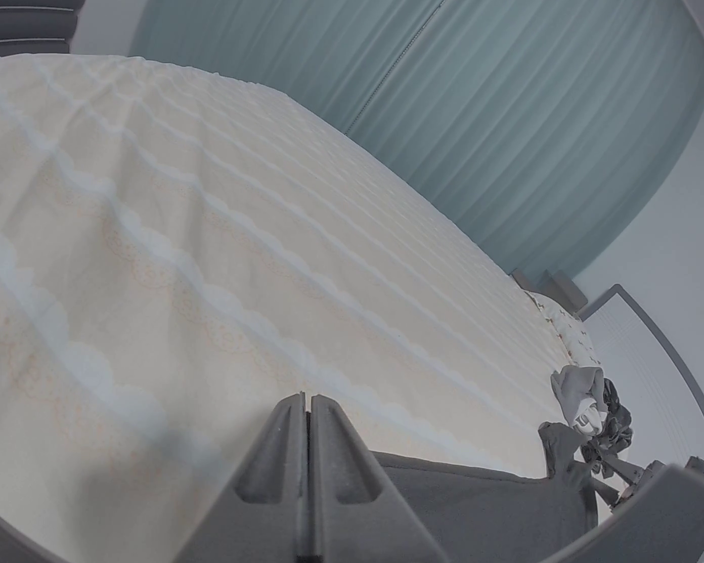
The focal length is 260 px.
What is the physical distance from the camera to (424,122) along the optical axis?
47.32 inches

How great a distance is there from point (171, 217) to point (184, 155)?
10.6cm

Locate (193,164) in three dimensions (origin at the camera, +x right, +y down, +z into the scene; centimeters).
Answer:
(-14.8, -11.1, 20.5)

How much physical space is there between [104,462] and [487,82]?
164.1 centimetres

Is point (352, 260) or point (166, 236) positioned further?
point (352, 260)

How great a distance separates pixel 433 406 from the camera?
0.685 ft

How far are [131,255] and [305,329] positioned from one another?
0.117m

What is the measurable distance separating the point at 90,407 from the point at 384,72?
151.1 cm

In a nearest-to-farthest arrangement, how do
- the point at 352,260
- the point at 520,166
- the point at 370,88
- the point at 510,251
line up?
1. the point at 352,260
2. the point at 370,88
3. the point at 520,166
4. the point at 510,251

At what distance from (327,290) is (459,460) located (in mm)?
177

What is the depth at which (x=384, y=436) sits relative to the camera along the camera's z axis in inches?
6.18

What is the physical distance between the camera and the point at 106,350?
0.266 ft

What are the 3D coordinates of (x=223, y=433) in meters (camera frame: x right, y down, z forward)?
(-0.054, 0.068, 0.098)

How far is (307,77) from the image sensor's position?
1.120 metres

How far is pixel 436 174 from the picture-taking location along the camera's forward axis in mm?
1340

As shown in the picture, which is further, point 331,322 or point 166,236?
point 331,322

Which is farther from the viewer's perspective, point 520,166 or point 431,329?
point 520,166

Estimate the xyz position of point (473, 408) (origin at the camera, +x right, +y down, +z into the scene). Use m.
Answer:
(0.125, 0.128, 0.247)

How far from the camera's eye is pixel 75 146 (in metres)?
0.118

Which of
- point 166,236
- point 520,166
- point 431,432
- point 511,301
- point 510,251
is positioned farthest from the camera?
point 510,251

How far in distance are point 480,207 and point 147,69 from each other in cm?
156.2

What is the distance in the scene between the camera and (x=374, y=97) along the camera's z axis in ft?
3.799

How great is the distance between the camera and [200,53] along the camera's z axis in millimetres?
1047
